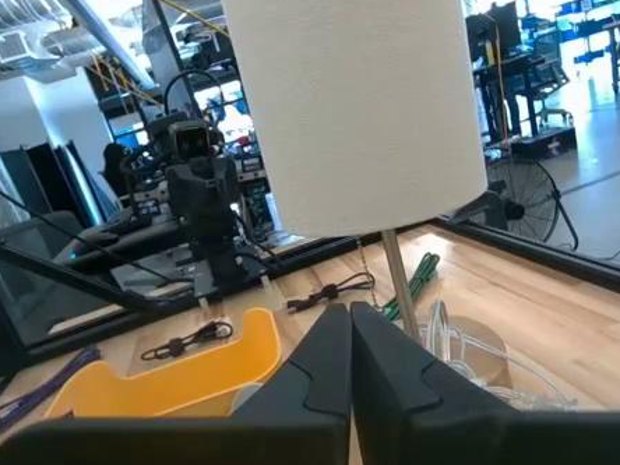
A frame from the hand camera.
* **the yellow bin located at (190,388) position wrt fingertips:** Left by 0.130 metres, then down by 0.245 metres, then forward by 0.284 metres
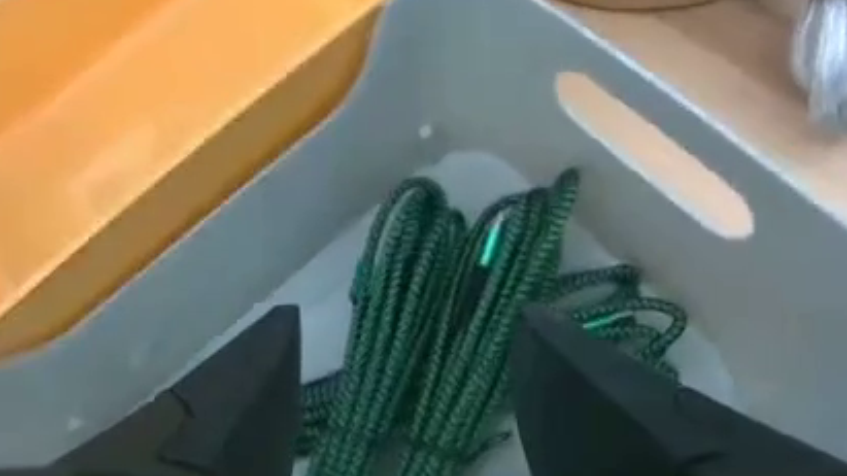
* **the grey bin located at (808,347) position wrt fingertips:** Right by 0.086 metres, then down by 0.019 metres, then forward by 0.024 metres
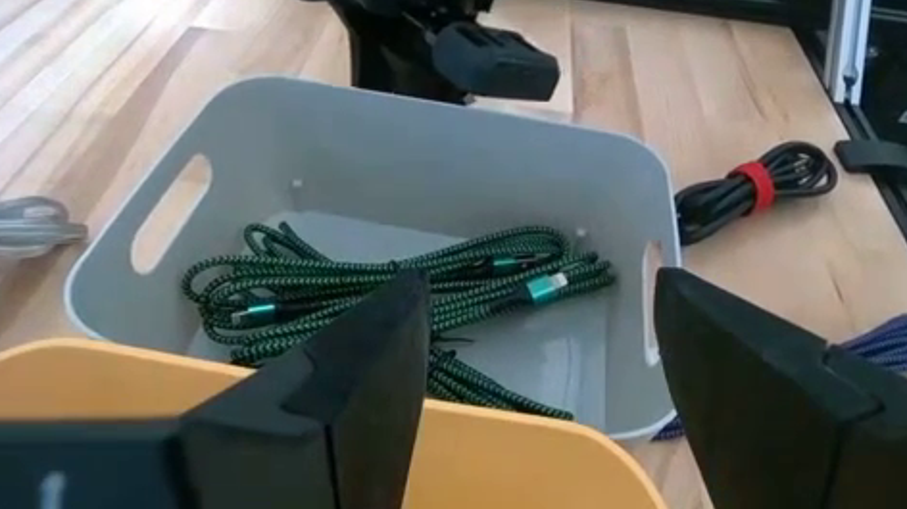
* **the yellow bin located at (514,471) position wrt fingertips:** Left by 0.004 metres, then down by 0.086 metres, then forward by 0.048 metres
